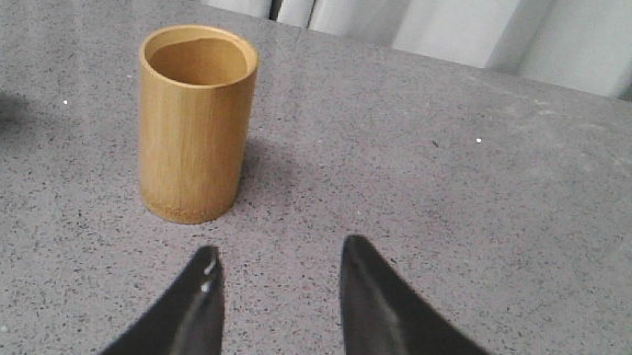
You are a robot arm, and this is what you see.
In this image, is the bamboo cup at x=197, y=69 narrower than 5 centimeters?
No.

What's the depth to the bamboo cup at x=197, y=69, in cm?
That's 41.2 centimeters.

